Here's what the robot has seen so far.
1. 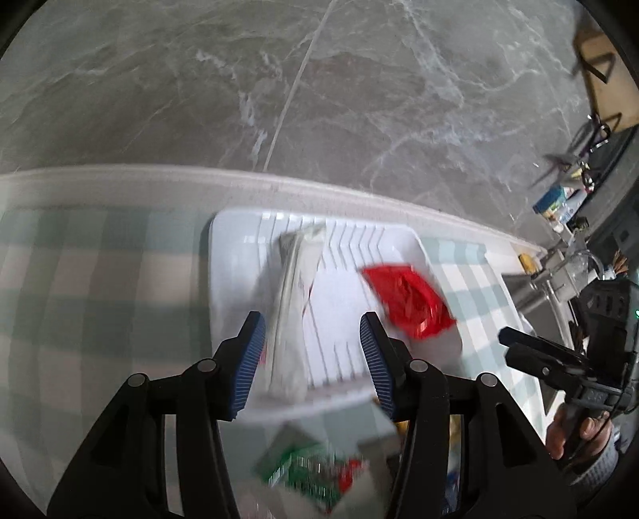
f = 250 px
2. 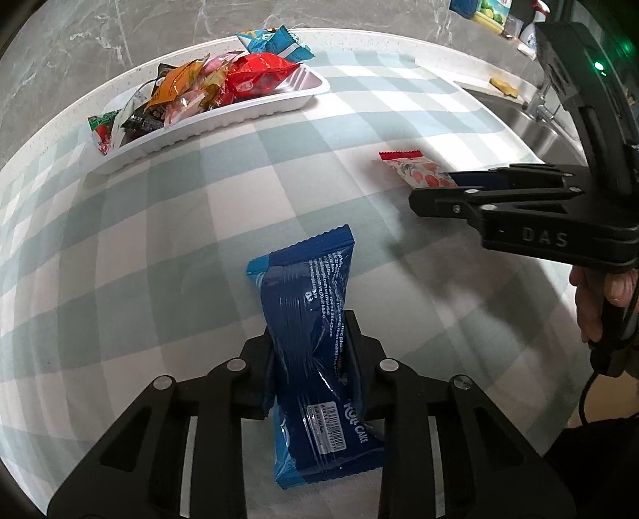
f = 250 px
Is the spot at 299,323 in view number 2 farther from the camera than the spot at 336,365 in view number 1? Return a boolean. false
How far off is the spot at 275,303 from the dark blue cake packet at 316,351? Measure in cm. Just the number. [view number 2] 2.6
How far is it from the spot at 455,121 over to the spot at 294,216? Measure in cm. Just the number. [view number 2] 29.6
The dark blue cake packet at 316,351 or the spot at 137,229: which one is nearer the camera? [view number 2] dark blue cake packet at 316,351
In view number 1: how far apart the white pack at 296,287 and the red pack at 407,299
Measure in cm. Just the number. 14.5
